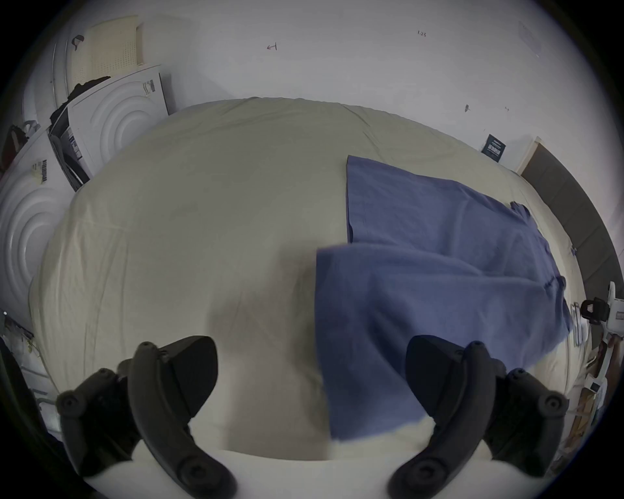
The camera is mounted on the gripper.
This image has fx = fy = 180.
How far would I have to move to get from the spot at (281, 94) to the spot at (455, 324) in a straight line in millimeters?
1042
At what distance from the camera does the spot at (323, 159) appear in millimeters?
279
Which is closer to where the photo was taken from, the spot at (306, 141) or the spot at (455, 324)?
spot at (455, 324)
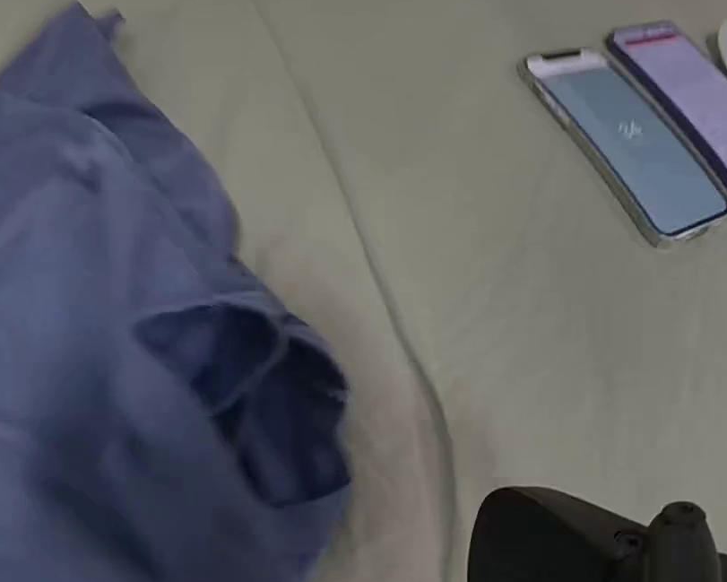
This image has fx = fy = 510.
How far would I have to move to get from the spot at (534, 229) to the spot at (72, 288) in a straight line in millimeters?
215
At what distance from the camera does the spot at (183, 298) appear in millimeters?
193
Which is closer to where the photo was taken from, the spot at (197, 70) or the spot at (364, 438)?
spot at (364, 438)
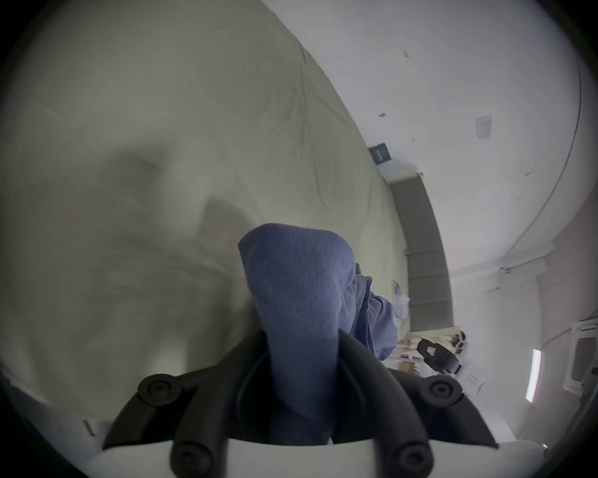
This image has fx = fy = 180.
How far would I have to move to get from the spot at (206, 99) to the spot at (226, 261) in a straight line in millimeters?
183
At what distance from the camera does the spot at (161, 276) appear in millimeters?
109
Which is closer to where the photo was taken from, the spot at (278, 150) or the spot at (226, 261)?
spot at (226, 261)
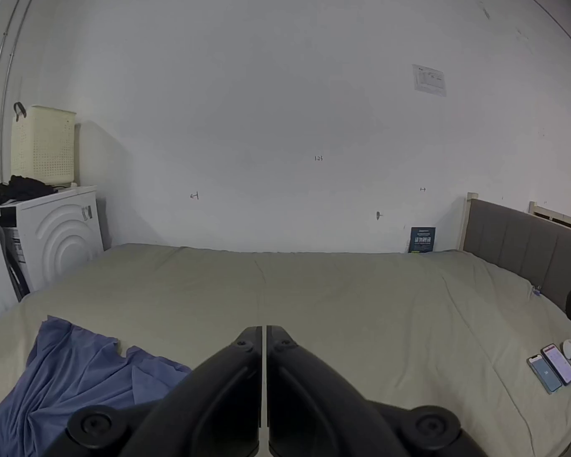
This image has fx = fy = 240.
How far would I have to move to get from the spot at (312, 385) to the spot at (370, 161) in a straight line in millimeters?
1242
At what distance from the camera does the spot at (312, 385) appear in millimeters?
65
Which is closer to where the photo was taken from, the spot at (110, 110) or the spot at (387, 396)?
spot at (387, 396)
